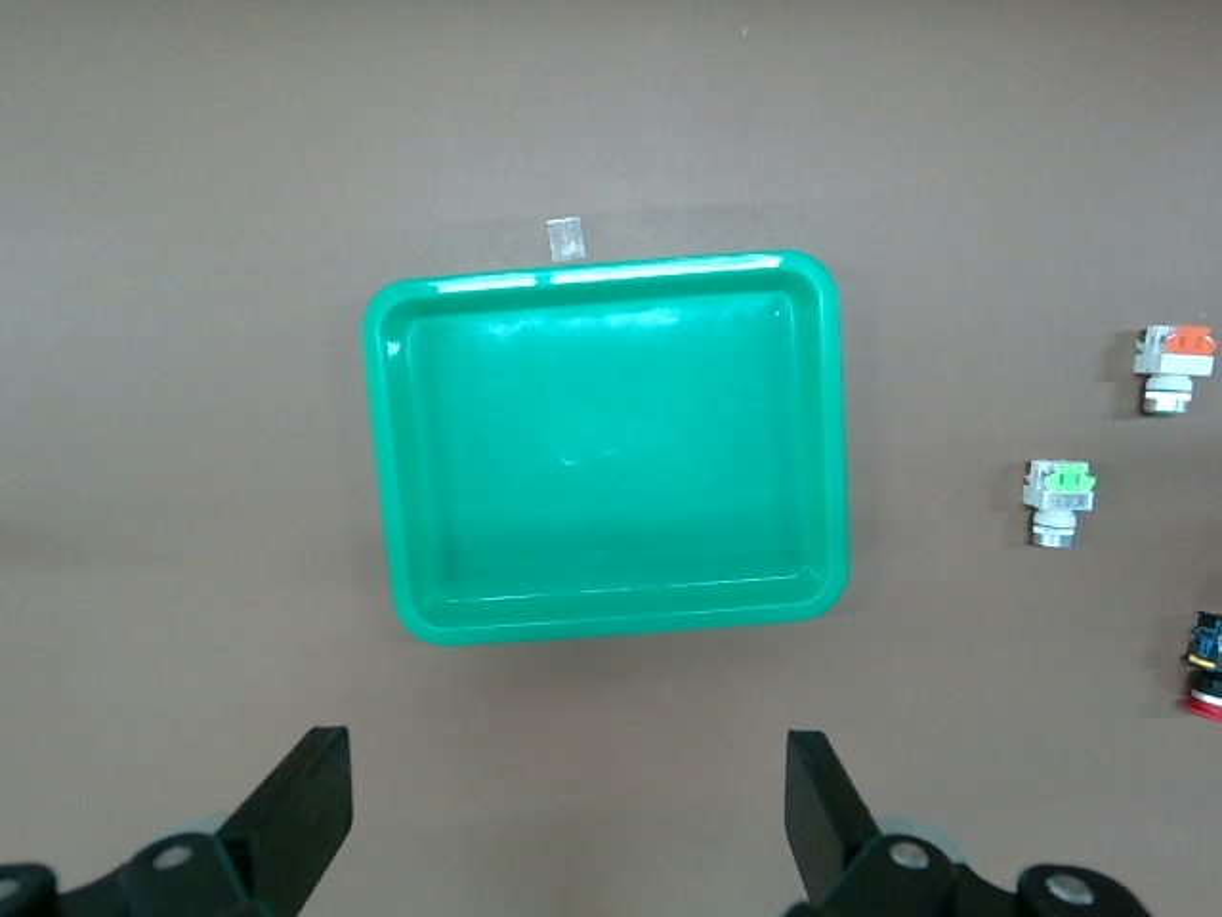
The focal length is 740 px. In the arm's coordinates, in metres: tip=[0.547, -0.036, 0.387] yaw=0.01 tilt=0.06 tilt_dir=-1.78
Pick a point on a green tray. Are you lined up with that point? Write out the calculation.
Green tray: at (608, 440)
Going straight down, the gripper lands at: (610, 471)
Offset right in the picture ≈ -0.001 m
Offset up in the picture ≈ 0.023 m
Picture right, in the arm's axes = (cos(yaw), sin(yaw)) = (cos(0.01), sin(0.01)) = (1.000, 0.010)
Picture up, in the arm's axes = (-sin(yaw), cos(yaw)) = (-0.010, 1.000)
Move = offset right * picture right + offset up * picture up = -0.001 * (1.000, 0.010) + 0.023 * (-0.010, 1.000) = (-0.001, 0.023) m
Goal = tip + move = (0.547, -0.036) + (-0.001, 0.023) = (0.546, -0.013) m
Distance to move = sqrt((-0.001)^2 + 0.023^2) = 0.023 m
Lined up (within 0.02 m)? 0.023 >= 0.02, so no
